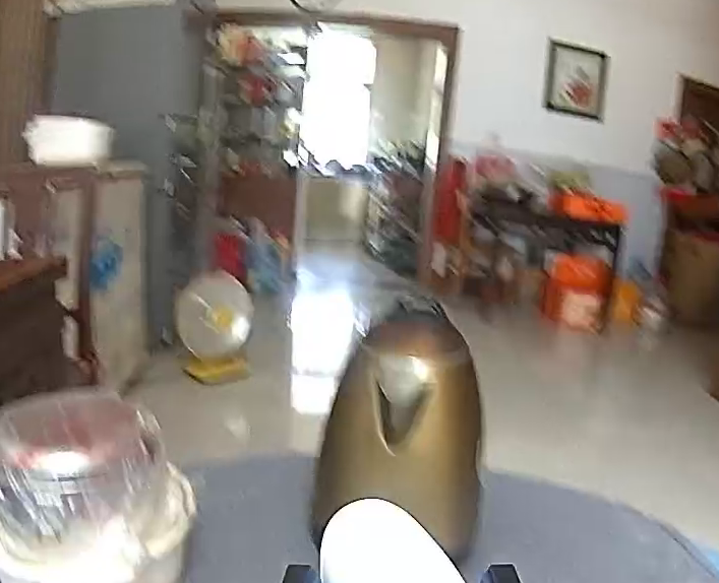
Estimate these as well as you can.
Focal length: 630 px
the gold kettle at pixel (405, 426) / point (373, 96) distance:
4.16 metres
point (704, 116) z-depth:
4.11 metres
